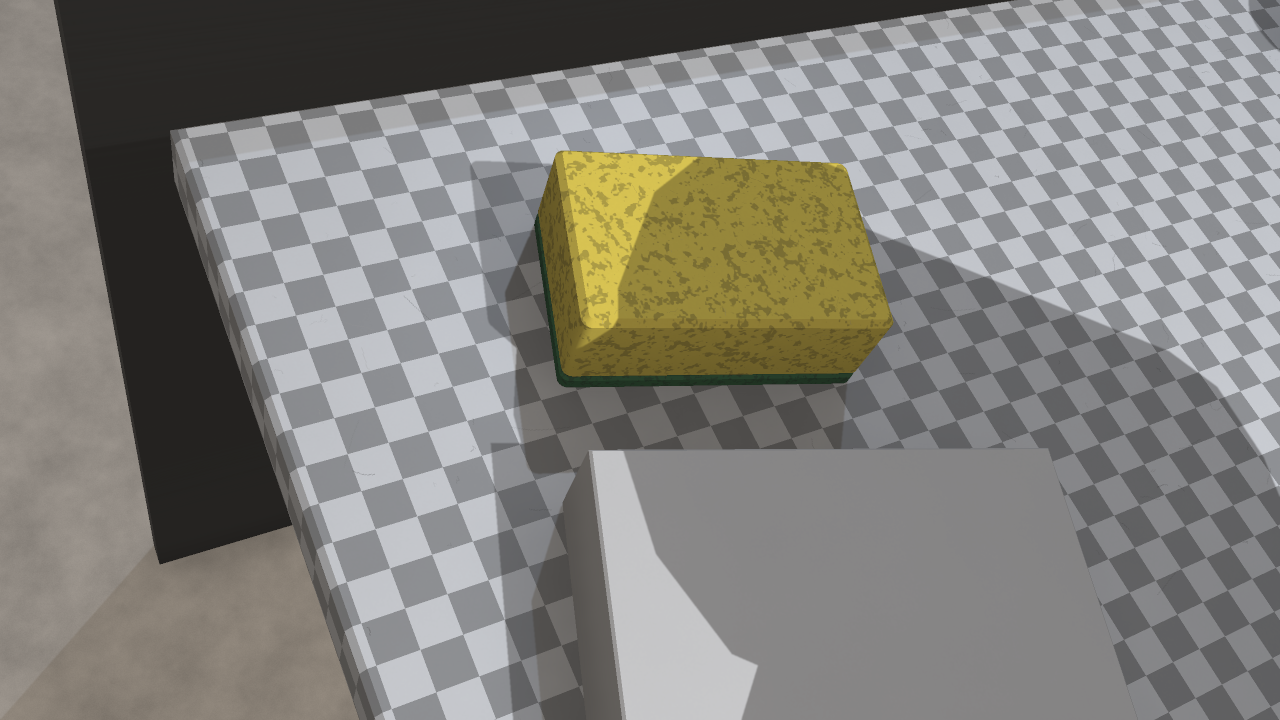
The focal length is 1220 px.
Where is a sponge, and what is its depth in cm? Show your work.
Pixel: (705, 271)
Opposite edges: (541, 269), (875, 264)
Size in pixels = sqrt((875 - 541)^2 + (269 - 264)^2) = 334 px
True size: about 10.6 cm
Depth = focal length * true size / size in pixels = 1220 * 10.6 / 334 = 38.7 cm
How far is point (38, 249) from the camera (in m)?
1.241
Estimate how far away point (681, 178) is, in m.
0.385
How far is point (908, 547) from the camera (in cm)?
33.9
